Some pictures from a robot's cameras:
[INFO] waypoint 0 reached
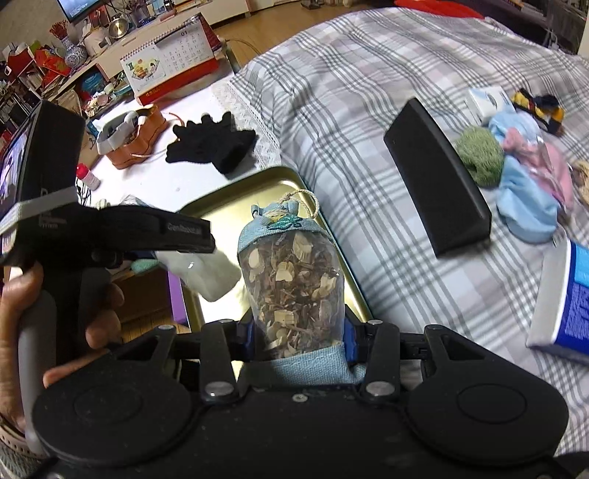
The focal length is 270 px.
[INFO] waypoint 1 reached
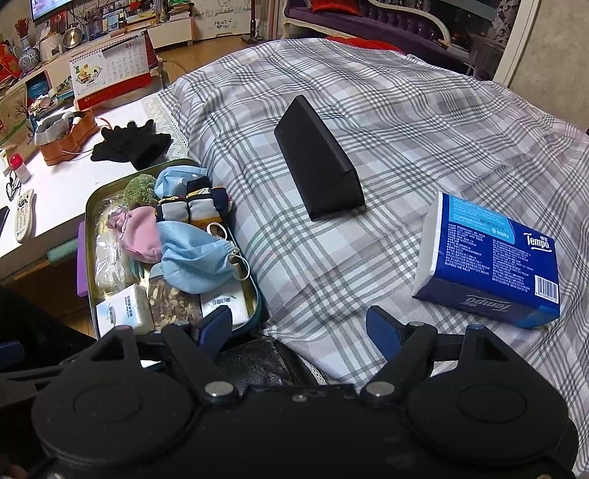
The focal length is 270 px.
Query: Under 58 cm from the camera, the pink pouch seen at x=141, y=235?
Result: yes
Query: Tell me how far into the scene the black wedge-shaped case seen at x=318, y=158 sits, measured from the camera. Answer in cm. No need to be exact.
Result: 28
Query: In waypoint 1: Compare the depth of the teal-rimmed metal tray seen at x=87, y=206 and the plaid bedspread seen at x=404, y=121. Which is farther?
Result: plaid bedspread
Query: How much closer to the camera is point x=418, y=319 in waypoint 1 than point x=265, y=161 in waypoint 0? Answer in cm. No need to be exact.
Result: 21
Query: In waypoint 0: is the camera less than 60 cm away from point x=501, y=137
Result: yes
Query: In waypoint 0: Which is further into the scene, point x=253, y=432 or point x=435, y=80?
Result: point x=435, y=80
